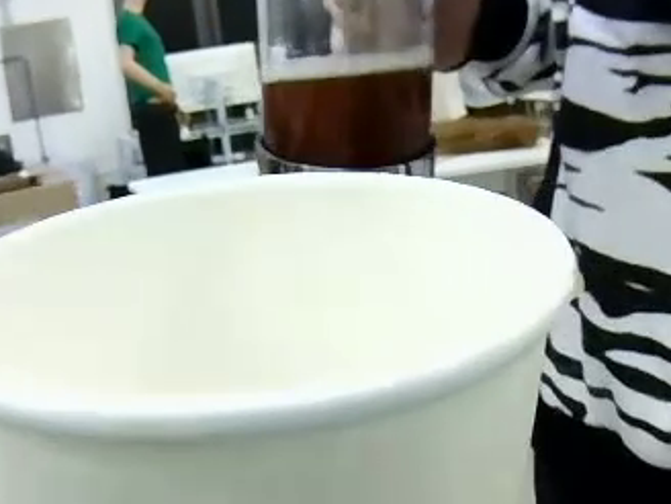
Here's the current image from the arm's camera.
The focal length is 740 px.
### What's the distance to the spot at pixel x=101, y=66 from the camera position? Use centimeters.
Roughly 615.4 cm from the viewpoint.

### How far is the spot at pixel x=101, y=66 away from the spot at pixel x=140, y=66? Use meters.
Approximately 2.284 m.

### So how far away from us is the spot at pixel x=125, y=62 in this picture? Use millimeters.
It's 4131 mm away.

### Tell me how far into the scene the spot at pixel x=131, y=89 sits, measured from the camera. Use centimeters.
Looks like 426.2 cm.

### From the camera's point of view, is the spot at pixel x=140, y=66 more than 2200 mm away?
Yep.

